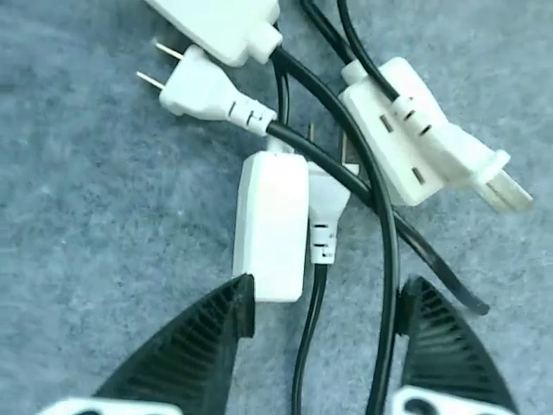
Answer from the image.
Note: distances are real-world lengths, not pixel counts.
Point (106, 394) and point (201, 112) are 4 inches apart.
The camera is separated from point (8, 45) by 5 inches.
Of point (106, 394) and point (201, 112), the one sitting further away is point (201, 112).
The real-world distance between point (282, 124) and point (87, 162) is approximately 3 inches.
From the viewpoint of this photo, point (87, 162) is 6 inches away.
